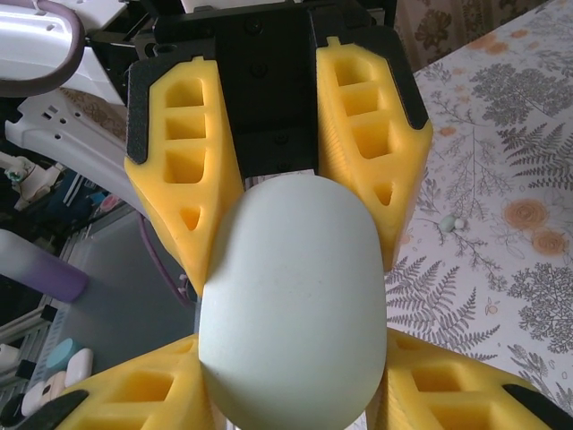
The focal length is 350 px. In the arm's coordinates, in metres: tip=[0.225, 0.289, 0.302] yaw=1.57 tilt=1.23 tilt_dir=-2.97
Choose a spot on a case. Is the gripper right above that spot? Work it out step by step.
Case: pixel (295, 305)
Where the gripper would land: (293, 348)
Offset right in the image: about 0.013 m
Offset up in the image: about -0.003 m
Image right, in the arm's axes = (cos(yaw), sin(yaw)) = (cos(1.57), sin(1.57)) = (0.001, 1.000)
Image up, in the arm's axes = (-sin(yaw), cos(yaw)) = (-1.000, 0.001)
Move = offset right * image right + offset up * image up = 0.013 * (0.001, 1.000) + (-0.003) * (-1.000, 0.001) = (0.003, 0.013) m
Target = tip + move = (0.225, 0.289) + (0.003, 0.013) = (0.228, 0.302) m
Length of the move = sqrt(0.003^2 + 0.013^2) = 0.013 m
Lined up (within 0.02 m)? 0.013 < 0.02, so yes
